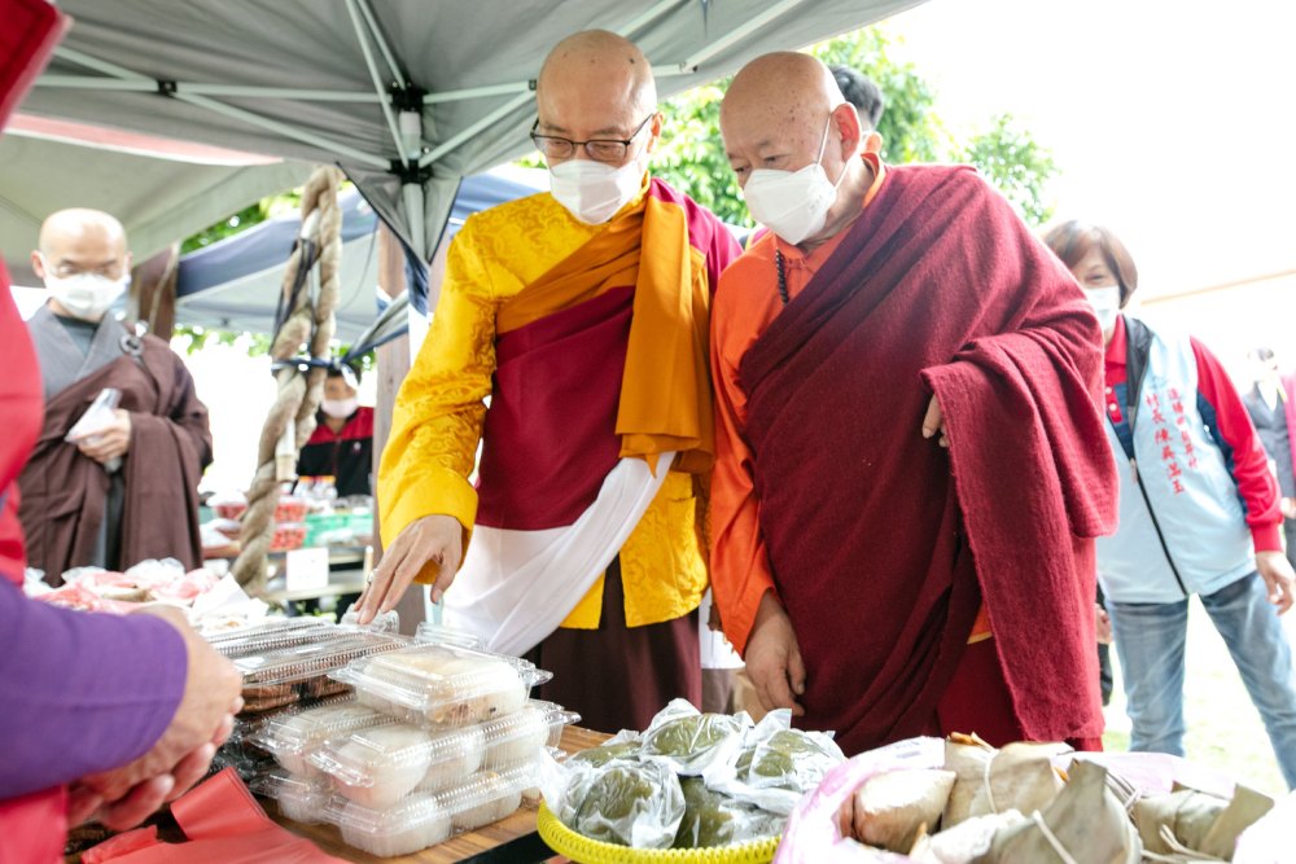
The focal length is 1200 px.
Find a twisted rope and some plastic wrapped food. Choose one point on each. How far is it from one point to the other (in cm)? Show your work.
Twisted rope: pixel (292, 377), depth ≈ 323.6 cm
Plastic wrapped food: pixel (443, 684), depth ≈ 107.1 cm
Difference in the image plane ≈ 86.2 cm
Depth difference = 323.6 - 107.1 = 216.5 cm
Straight-line distance = √(difference in the image plane² + depth difference²) = √(86.2² + 216.5²) = 233.0 cm
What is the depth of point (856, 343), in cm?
133.0
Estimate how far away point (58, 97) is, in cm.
205.1
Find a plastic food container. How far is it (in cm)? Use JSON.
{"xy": [434, 753], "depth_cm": 104.2}
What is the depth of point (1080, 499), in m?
1.272
